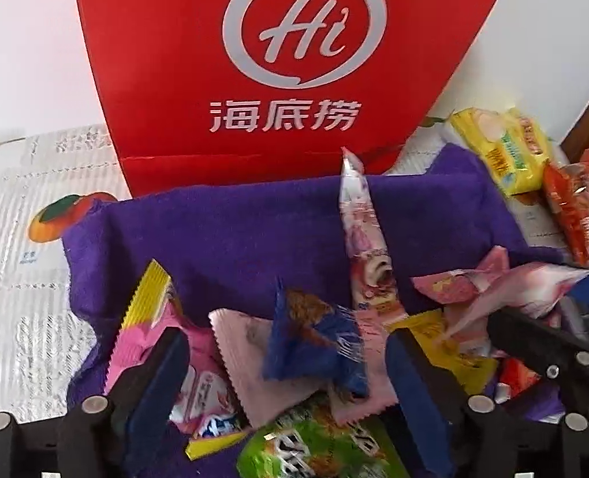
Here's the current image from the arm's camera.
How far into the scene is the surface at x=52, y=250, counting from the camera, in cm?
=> 22.2
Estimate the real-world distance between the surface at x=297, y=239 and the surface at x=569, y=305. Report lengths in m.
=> 0.286
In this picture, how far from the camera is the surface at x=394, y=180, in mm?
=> 271
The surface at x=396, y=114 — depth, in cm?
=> 23.0
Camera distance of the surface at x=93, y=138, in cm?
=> 29.1
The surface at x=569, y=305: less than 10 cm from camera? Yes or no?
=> No.
